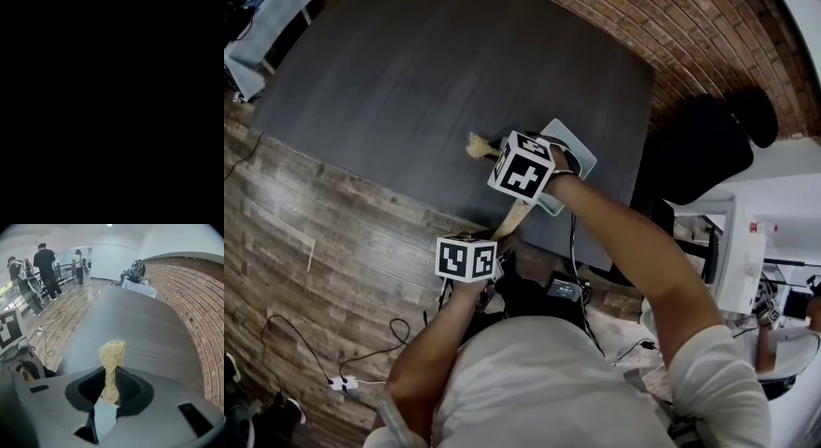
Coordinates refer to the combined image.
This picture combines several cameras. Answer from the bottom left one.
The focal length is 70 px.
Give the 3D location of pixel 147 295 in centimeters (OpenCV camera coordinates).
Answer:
(38.2, -43.4, 60.0)

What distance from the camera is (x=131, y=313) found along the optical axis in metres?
0.347

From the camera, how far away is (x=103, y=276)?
302.1cm

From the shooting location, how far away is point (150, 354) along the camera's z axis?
0.228 metres

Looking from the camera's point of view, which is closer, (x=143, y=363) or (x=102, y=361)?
(x=102, y=361)

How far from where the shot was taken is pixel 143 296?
0.548 meters

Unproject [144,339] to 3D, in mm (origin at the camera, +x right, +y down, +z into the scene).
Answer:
(135, 14, 263)

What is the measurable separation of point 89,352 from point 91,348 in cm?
1.5

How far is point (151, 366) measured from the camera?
0.664 ft

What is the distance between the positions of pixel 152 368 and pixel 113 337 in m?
0.178

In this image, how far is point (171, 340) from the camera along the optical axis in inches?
11.31

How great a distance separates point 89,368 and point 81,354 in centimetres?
5.1

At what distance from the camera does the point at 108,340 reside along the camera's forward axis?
23.4 cm

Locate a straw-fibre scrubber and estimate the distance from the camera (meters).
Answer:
(112,353), 0.108 meters

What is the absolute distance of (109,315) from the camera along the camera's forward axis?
309 mm

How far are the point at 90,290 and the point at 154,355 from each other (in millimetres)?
2831

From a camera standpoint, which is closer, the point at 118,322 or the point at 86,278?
the point at 118,322

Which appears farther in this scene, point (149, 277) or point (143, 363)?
point (149, 277)
